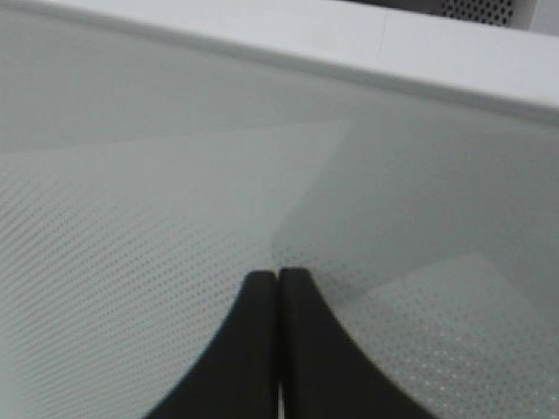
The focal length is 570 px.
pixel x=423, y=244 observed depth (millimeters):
109
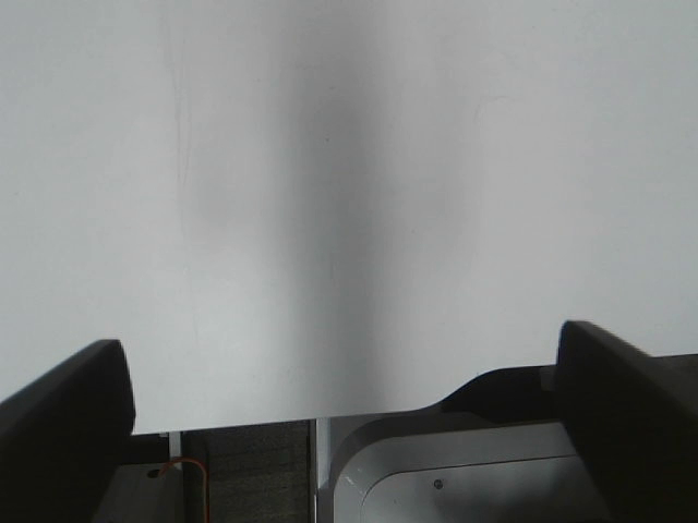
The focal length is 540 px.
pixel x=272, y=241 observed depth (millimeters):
307
